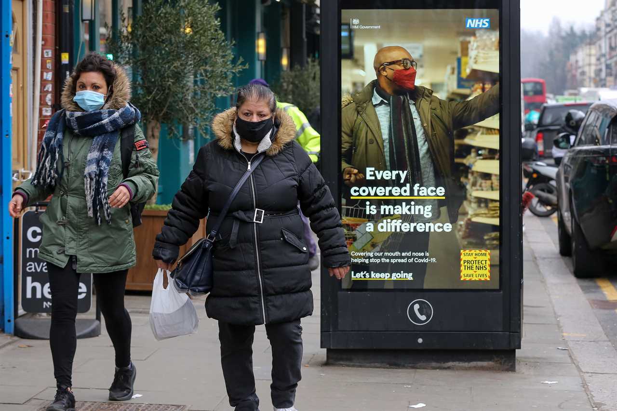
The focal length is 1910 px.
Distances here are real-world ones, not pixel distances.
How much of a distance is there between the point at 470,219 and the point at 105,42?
8.33 metres

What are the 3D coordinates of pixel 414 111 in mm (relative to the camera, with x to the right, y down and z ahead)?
(634, -566, 11414)

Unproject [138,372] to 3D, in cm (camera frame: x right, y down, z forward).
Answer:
(-104, 102, 1165)

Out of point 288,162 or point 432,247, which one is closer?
point 288,162

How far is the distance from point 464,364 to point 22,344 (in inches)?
123

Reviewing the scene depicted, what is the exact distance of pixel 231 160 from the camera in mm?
8945

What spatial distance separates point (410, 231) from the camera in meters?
11.6

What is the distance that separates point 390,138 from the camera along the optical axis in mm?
11461

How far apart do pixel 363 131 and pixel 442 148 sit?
0.48 meters

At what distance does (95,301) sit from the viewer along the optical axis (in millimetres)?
16906

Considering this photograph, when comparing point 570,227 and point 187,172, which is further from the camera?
point 187,172

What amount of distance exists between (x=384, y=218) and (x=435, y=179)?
40 centimetres

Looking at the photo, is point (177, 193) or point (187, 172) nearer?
point (177, 193)

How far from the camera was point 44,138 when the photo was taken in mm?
9891

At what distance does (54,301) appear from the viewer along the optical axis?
959cm

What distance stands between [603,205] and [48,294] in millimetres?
7653

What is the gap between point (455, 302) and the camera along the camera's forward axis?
11.6m

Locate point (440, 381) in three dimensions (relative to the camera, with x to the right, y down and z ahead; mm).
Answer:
(785, 1044, 11312)

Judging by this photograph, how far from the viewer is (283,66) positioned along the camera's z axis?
130ft

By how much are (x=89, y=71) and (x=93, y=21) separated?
945 centimetres

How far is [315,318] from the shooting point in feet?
52.0

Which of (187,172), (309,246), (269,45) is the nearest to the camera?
(309,246)

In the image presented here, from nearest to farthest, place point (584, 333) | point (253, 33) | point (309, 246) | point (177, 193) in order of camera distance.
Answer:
point (177, 193) < point (584, 333) < point (309, 246) < point (253, 33)
